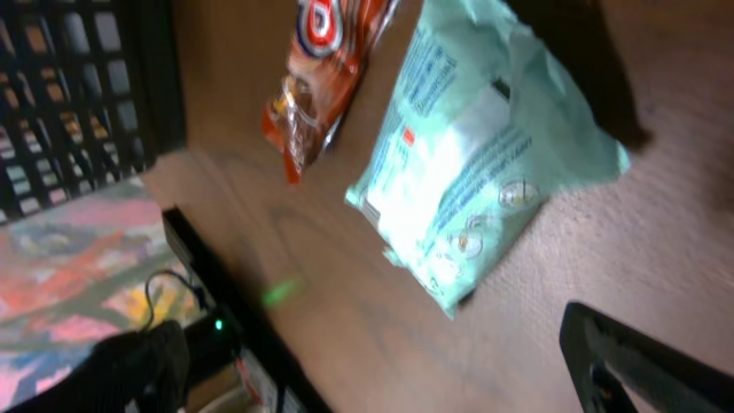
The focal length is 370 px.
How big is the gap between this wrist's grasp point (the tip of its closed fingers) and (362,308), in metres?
0.161

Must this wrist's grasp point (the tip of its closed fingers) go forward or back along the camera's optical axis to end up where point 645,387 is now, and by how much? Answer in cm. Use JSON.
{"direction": "back", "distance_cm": 2.7}

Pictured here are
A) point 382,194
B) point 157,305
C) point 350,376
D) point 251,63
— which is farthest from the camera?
point 157,305

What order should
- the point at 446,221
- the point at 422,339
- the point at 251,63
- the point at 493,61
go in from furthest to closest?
1. the point at 251,63
2. the point at 422,339
3. the point at 446,221
4. the point at 493,61

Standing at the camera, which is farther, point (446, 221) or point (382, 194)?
point (382, 194)

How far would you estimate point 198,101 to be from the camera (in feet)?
1.116

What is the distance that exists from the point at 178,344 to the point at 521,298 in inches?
5.20

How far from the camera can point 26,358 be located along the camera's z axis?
93.9cm

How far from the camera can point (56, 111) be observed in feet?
0.969

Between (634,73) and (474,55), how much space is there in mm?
47

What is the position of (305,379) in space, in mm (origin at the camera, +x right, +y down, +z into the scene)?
(-58, 175, 373)

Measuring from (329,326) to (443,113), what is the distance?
0.228 m

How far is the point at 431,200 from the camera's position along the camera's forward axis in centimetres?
13.0

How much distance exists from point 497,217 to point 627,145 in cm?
4.5

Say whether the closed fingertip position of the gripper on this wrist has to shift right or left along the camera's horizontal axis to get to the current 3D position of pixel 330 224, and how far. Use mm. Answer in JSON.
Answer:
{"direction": "left", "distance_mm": 22}

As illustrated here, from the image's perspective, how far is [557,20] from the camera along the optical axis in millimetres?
116

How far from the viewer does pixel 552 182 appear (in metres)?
0.104

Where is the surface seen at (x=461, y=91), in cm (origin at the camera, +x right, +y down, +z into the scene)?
(2.9, -3.4, 11.0)

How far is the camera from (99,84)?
12.11 inches

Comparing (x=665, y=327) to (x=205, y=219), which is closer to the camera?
(x=665, y=327)

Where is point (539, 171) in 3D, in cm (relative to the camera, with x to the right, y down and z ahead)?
(4.9, -0.9, 10.4)

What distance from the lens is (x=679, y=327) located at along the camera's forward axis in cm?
11.9

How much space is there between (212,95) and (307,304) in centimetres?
19.4

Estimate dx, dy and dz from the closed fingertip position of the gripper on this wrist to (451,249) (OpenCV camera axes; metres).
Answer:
(0.033, -0.018, 0.044)

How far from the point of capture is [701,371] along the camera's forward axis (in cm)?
6.2

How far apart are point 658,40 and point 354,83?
11.5 cm

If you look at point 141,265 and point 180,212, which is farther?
point 141,265
